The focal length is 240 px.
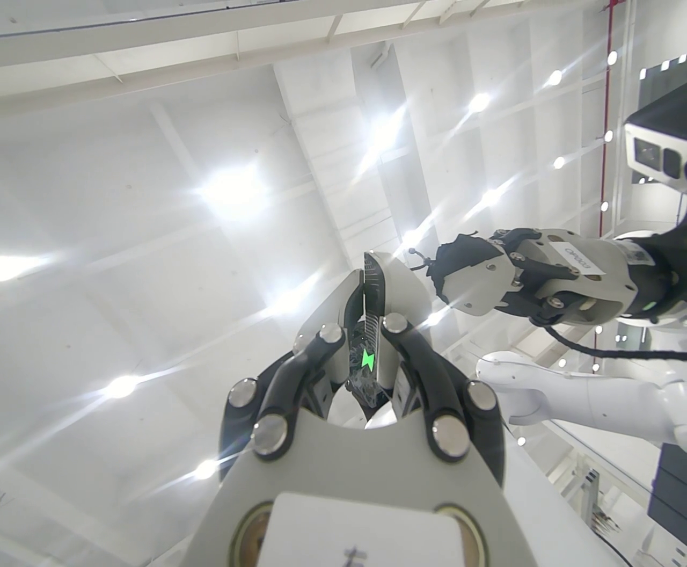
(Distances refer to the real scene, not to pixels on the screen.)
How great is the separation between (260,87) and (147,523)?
4.398 metres

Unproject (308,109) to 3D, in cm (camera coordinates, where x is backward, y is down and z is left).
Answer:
(-202.8, -132.2, 47.6)

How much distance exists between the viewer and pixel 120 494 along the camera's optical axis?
89.56 inches

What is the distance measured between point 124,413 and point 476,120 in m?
4.700

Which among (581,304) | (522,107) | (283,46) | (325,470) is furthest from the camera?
(522,107)

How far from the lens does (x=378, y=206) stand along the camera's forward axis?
2558 mm

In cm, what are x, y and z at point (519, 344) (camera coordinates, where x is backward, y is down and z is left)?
(-448.9, 149.7, -291.4)

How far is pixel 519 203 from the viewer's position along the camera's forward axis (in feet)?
11.651

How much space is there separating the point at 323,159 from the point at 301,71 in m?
0.660

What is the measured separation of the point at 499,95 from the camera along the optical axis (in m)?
2.941

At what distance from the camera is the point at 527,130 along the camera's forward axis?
3246 millimetres

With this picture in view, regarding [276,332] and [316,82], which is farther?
[276,332]

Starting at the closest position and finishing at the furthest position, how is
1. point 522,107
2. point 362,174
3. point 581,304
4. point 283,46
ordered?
point 581,304
point 283,46
point 362,174
point 522,107

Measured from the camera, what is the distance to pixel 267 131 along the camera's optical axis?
6.949 ft

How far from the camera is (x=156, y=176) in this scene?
6.230ft

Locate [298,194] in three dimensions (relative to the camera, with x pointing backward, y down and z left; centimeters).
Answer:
(-230.8, -68.3, 63.4)

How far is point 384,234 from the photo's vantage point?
268.4cm

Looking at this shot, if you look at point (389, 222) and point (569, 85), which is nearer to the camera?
point (389, 222)

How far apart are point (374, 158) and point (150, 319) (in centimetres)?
251.1

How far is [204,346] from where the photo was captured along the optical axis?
2246 millimetres

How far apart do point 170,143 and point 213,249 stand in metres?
0.875

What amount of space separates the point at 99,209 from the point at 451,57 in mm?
3580

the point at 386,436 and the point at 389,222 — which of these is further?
the point at 389,222
